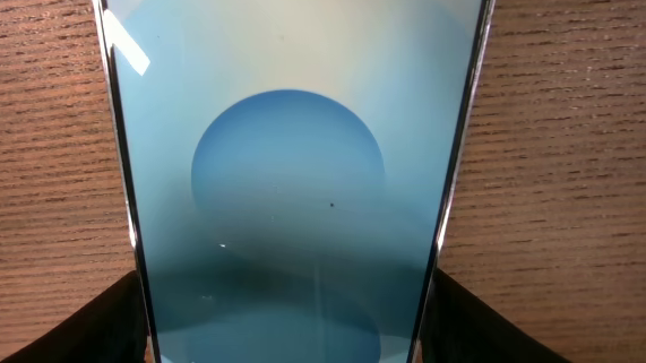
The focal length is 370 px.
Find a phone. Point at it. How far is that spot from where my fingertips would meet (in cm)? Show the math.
Where the fingertips would meet: at (280, 290), depth: about 9.5 cm
Phone: at (292, 62), depth: about 6.8 cm
Forward = object depth - fingertip depth = 6.8 - 9.5 = -2.7 cm
Right of the fingertips: about 0.2 cm
Down from the fingertips: about -5.2 cm
Total distance = sqrt(forward^2 + right^2 + down^2) = sqrt((-2.7)^2 + 0.2^2 + (-5.2)^2) = 5.9 cm
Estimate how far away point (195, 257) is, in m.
0.083
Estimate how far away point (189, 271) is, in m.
0.085
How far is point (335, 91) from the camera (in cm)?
7.0
